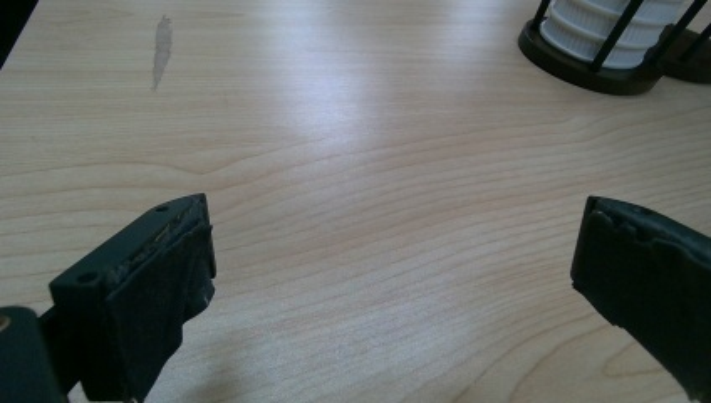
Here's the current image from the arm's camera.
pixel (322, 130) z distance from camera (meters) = 0.187
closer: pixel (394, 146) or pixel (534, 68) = pixel (394, 146)
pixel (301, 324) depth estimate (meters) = 0.118
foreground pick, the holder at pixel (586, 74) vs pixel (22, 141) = pixel (22, 141)
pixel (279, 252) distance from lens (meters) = 0.135
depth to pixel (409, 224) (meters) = 0.153
